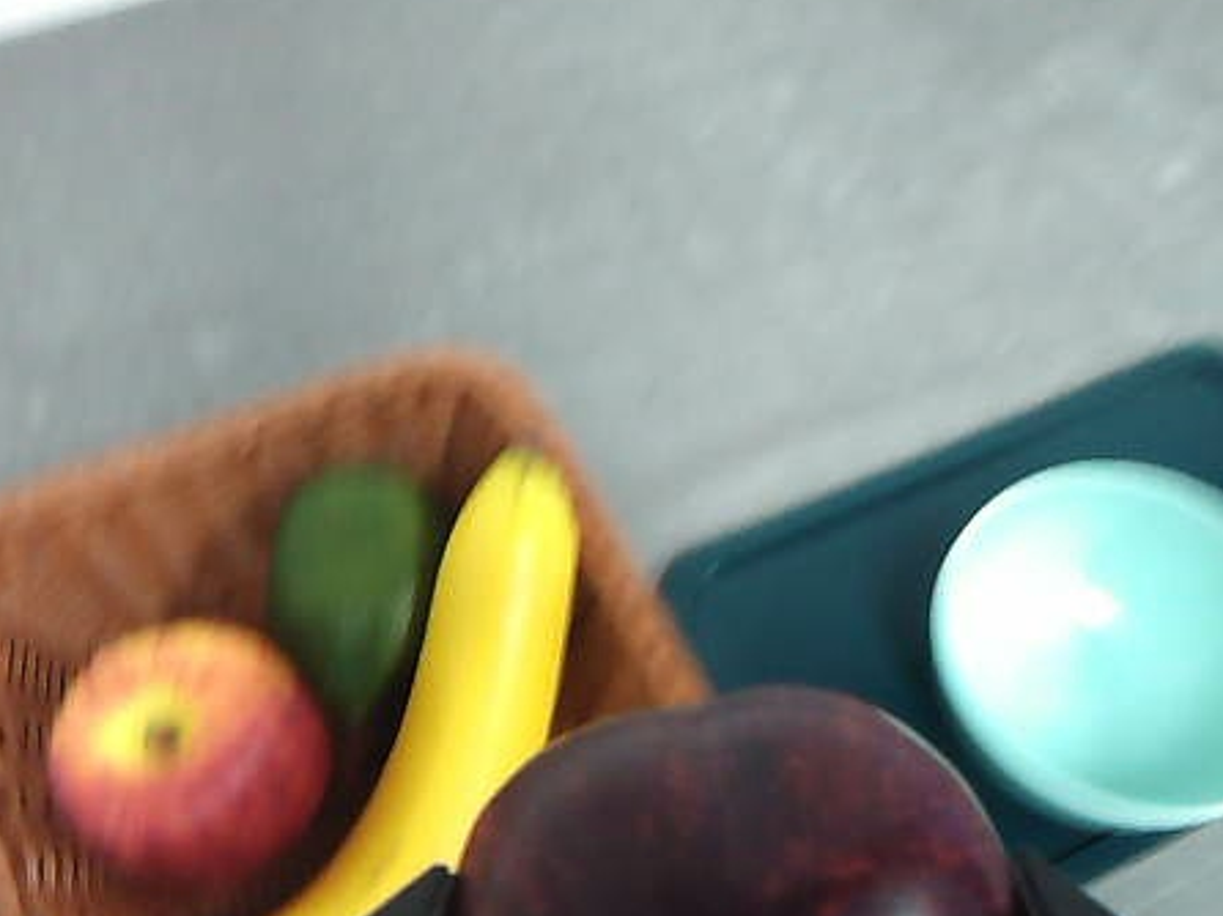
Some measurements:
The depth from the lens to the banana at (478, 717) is 35 centimeters.
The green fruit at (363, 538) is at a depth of 37 centimeters.
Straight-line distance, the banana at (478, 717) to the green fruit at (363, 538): 7 centimeters.
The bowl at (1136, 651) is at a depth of 44 centimeters.
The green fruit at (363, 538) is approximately 5 centimeters in width.
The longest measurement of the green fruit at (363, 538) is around 7 centimeters.
